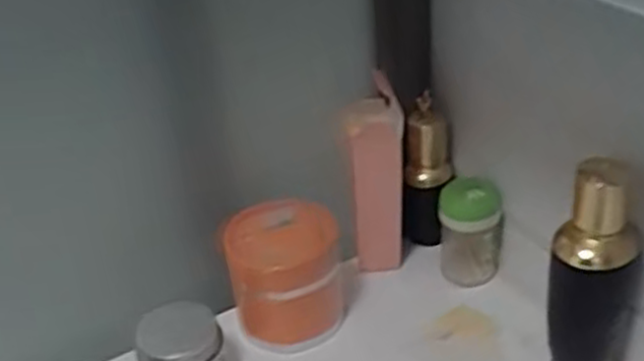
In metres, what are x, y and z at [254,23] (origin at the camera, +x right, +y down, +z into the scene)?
(-0.030, -0.071, 0.346)

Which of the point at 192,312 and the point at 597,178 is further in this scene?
the point at 192,312

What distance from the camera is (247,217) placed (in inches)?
23.39

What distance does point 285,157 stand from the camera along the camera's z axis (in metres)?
0.587

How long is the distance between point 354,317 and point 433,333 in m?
0.064

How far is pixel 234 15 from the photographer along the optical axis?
324mm

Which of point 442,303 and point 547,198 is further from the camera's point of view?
point 547,198

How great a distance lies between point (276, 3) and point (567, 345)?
0.322 metres

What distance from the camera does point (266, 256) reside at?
22.49 inches

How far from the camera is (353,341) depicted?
57.4cm

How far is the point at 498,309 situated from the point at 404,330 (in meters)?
0.080

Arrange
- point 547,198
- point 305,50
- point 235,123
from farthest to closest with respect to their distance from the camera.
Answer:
point 547,198, point 235,123, point 305,50

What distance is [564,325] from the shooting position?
1.674ft

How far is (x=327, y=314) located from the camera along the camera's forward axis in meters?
0.602

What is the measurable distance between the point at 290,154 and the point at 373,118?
76mm

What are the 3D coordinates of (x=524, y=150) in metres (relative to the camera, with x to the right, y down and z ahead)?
(0.184, -0.028, 0.695)

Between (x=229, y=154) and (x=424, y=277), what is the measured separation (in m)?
0.208

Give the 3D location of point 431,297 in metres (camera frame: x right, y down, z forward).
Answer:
(0.090, 0.096, 0.627)

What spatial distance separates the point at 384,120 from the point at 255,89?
0.557 ft

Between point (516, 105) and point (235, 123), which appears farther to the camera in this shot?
point (516, 105)

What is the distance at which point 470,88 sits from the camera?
62.9 centimetres

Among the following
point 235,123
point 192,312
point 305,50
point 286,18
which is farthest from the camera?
point 192,312

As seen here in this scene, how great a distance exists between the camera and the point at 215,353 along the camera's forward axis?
536 mm
